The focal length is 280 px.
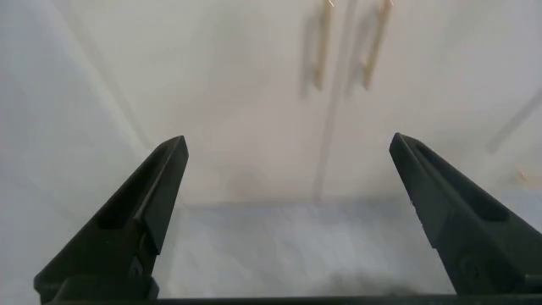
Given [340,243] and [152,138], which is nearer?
[152,138]

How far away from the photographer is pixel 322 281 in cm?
82.2

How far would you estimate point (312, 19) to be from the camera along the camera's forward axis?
0.412 m

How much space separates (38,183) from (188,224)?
57.3 cm

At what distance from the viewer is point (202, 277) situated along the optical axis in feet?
2.718

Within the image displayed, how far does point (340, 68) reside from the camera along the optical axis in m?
0.482

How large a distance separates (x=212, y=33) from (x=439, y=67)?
1.297 feet

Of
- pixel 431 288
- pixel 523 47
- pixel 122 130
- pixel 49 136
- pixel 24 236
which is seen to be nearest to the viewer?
pixel 24 236

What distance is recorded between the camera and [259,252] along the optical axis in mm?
874

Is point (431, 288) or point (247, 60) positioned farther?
point (431, 288)

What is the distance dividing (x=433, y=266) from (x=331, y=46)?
77.0cm

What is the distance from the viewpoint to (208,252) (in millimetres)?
871

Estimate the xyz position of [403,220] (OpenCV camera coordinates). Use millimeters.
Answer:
(454, 223, 929)

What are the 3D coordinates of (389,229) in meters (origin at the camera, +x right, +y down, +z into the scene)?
(0.398, 0.247, 0.913)

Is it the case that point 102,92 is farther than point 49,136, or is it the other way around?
point 102,92

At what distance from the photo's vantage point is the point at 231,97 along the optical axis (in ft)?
1.720

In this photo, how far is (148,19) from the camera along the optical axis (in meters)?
0.407

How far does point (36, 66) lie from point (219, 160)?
1.251 feet

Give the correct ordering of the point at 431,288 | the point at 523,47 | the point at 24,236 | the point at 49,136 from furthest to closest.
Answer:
the point at 431,288 → the point at 523,47 → the point at 49,136 → the point at 24,236

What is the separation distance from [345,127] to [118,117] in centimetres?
47.0

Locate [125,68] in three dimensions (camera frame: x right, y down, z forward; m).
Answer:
(-0.242, -0.146, 0.469)

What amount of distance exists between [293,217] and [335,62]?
1.958 ft

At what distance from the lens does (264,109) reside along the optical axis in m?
0.553
